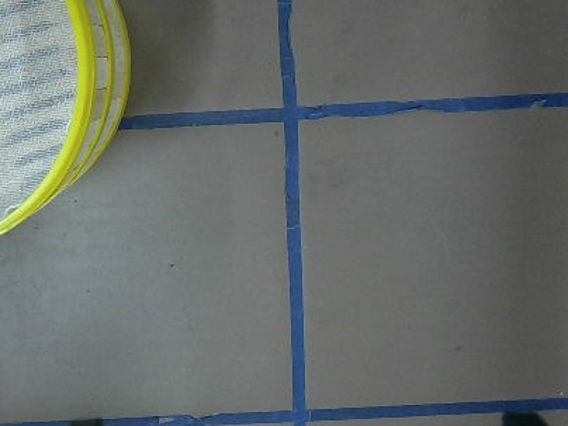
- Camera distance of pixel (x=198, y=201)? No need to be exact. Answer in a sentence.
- I'd estimate 48 centimeters.
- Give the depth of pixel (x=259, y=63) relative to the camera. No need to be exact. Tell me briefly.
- About 46 centimeters from the camera.
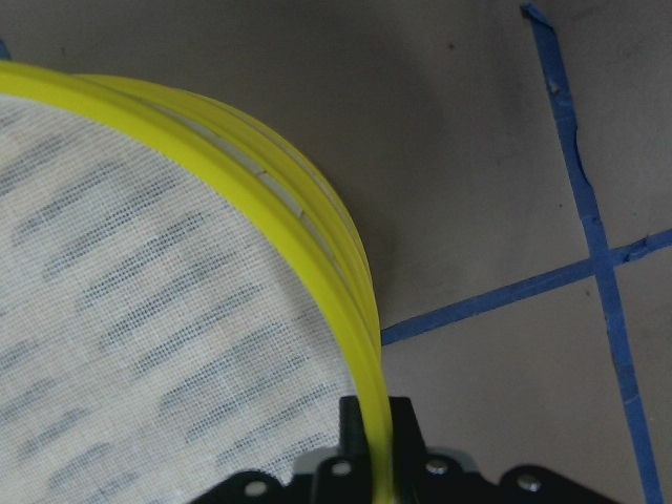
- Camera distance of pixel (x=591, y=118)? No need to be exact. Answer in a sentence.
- I'd estimate 24 centimeters.
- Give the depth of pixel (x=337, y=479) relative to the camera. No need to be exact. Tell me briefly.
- About 11 centimeters from the camera.
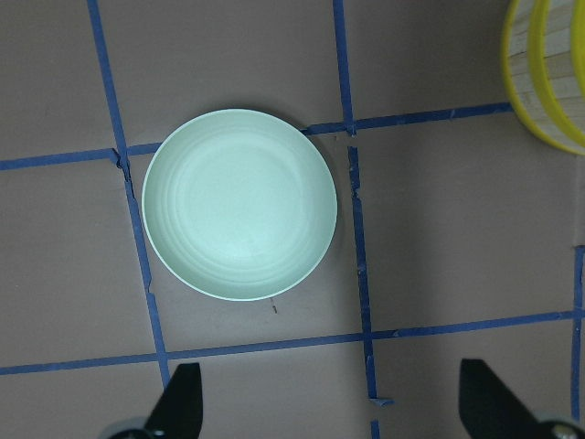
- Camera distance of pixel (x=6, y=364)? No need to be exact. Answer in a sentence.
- I'd estimate 51 centimeters.
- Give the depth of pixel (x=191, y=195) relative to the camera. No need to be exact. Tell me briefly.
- About 46 centimeters from the camera.
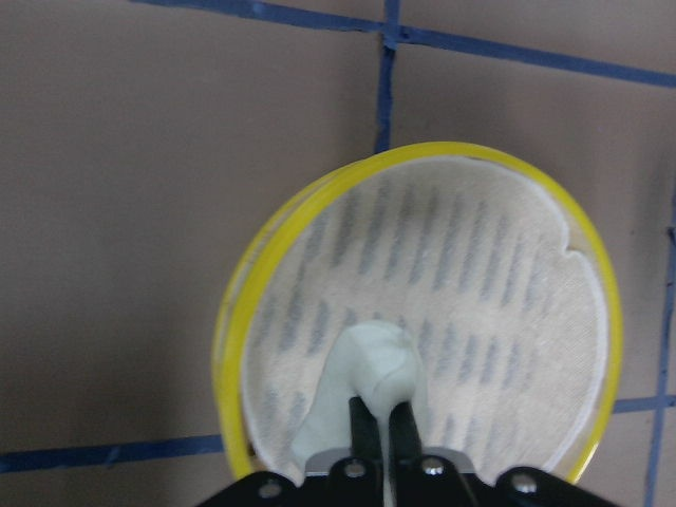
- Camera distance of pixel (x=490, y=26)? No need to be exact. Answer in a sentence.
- I'd estimate 31 centimeters.
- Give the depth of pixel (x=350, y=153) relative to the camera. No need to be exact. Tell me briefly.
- About 29 centimeters from the camera.
